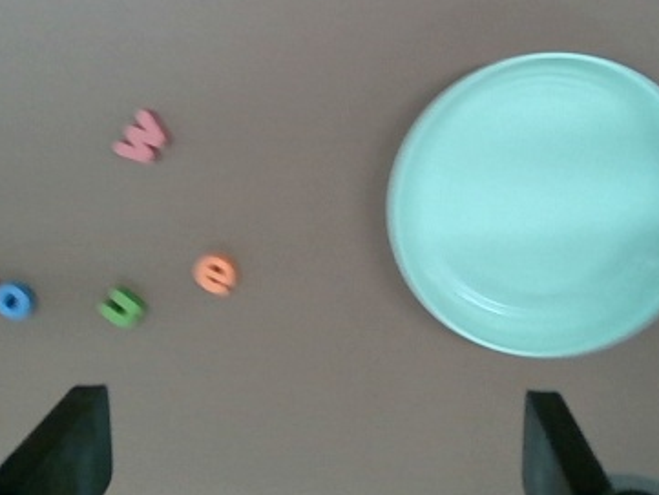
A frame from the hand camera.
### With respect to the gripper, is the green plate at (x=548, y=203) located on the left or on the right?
right

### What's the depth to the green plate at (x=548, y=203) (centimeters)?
46.1 cm

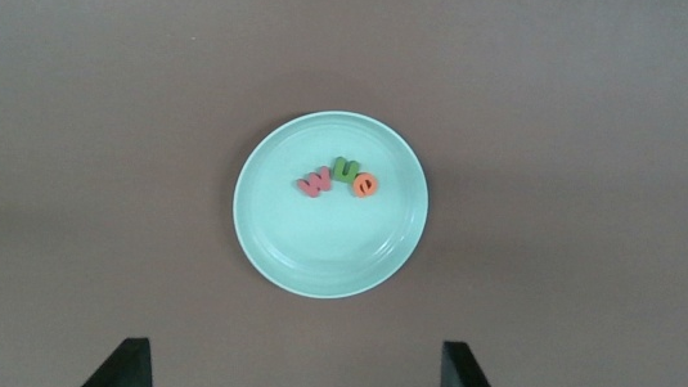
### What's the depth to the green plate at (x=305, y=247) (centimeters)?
53.2 cm

